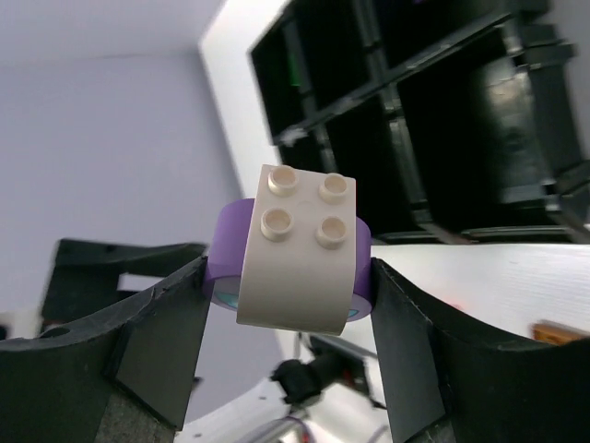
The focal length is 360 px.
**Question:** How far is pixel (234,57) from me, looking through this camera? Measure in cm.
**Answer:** 73.9 centimetres

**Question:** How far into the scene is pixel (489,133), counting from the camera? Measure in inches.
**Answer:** 13.5 inches

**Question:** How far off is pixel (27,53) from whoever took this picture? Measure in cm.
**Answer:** 69.9 centimetres

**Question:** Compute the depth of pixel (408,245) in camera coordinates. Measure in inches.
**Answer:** 19.1 inches

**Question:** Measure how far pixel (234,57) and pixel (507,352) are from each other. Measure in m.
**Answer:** 0.793 metres

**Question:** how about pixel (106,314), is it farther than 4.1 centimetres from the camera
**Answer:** Yes

